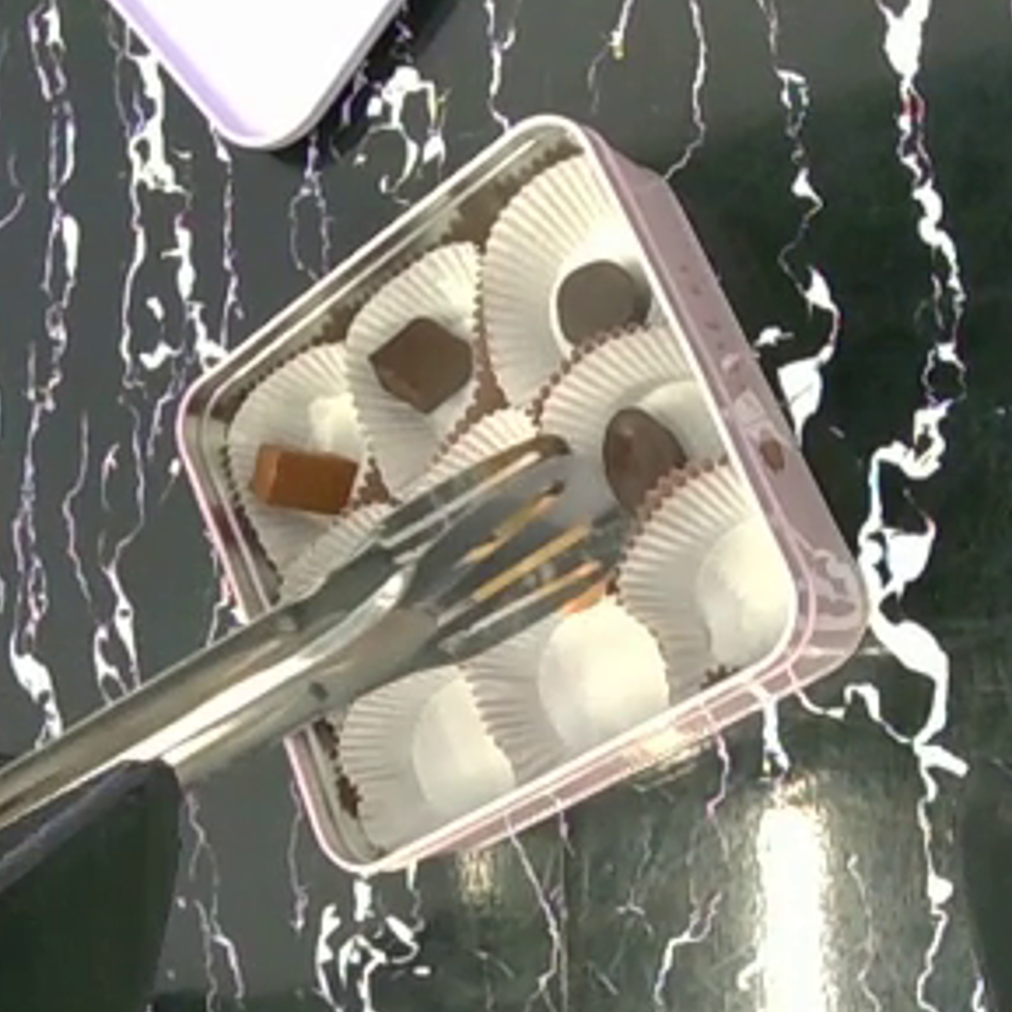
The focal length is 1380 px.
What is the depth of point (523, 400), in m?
0.438
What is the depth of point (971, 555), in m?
0.395
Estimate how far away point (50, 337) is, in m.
0.599
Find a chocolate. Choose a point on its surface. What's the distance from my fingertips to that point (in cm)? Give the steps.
Where the fingertips would meet: at (561, 793), depth ≈ 14.9 cm
Chocolate: at (418, 369), depth ≈ 46.6 cm
Forward = object depth − fingertip depth = 46.6 − 14.9 = 31.7 cm
Right of the fingertips ≈ -5.2 cm
Down from the fingertips ≈ -10.2 cm
Straight-line distance = √(forward² + right² + down²) = √(31.7² + (-5.2)² + (-10.2)²) = 33.7 cm
